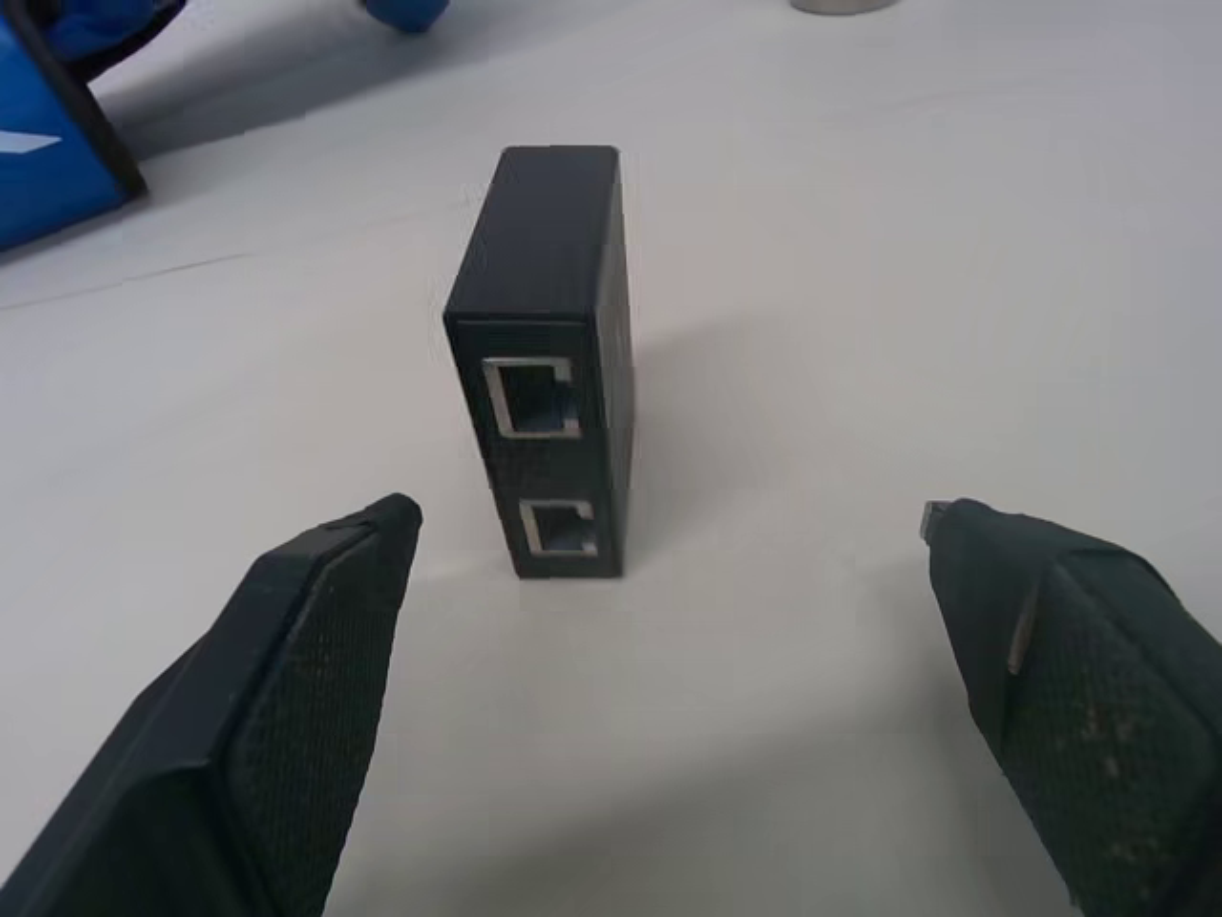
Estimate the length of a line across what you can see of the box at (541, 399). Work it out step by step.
Real span ~ 6.8 cm
Edges: (525, 147), (554, 578)
Span in pixels = sqrt((554 - 525)**2 + (578 - 147)**2) = 432 px
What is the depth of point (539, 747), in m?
0.099
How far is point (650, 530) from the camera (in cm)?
12.7
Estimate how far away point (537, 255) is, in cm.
9.9
